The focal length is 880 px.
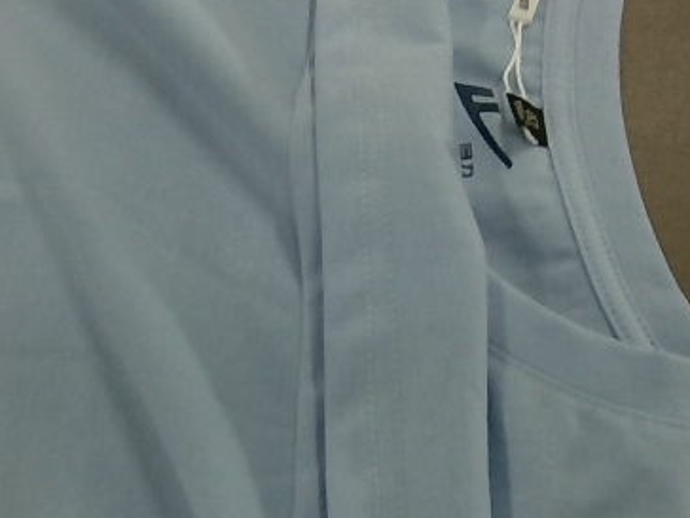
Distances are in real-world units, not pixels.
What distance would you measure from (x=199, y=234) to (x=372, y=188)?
54 mm

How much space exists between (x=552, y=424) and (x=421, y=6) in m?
0.15

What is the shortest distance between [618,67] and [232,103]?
12.6 centimetres

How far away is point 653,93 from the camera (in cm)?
27.5

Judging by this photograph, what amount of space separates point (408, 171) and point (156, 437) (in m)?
0.11

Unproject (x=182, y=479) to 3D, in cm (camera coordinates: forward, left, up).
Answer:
(23.5, 4.3, -5.8)

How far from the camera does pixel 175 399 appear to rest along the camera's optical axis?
0.24 metres

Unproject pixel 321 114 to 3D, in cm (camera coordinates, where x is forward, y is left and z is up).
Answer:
(28.2, 0.7, 4.6)

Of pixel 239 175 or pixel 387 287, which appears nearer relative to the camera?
pixel 387 287

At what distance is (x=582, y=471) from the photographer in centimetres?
22.4

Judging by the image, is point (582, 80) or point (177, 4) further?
point (177, 4)

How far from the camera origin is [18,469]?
0.792 ft

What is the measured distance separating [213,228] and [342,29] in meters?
0.08

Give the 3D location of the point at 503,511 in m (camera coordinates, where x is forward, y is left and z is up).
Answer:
(0.223, -0.041, -0.065)

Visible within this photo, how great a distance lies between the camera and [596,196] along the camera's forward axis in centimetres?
26.0

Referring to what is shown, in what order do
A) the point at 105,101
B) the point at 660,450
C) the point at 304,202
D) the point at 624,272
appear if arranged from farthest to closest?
the point at 105,101
the point at 304,202
the point at 624,272
the point at 660,450

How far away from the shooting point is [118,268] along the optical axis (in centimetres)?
26.5

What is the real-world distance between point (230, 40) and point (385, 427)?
145 millimetres

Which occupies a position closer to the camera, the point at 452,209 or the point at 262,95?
the point at 452,209

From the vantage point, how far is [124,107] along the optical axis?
292 mm

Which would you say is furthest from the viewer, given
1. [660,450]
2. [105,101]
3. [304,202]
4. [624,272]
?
[105,101]

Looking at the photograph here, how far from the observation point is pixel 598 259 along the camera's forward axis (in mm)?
250

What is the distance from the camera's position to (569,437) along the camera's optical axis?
0.23 m
